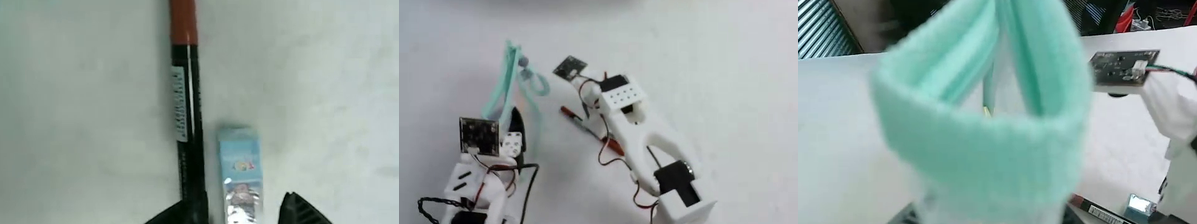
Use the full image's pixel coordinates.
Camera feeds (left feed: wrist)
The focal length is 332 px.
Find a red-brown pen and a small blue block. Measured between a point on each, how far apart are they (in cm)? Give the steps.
Red-brown pen: pixel (183, 87), depth ≈ 13.1 cm
Small blue block: pixel (240, 161), depth ≈ 14.1 cm
Difference across the image ≈ 3.7 cm
Depth difference = 14.1 − 13.1 = 1.0 cm
Total distance = √(difference across the image² + depth difference²) = √(3.7² + 1.0²) = 3.8 cm
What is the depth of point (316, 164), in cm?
14.9
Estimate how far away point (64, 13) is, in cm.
12.8
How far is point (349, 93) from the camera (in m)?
0.139
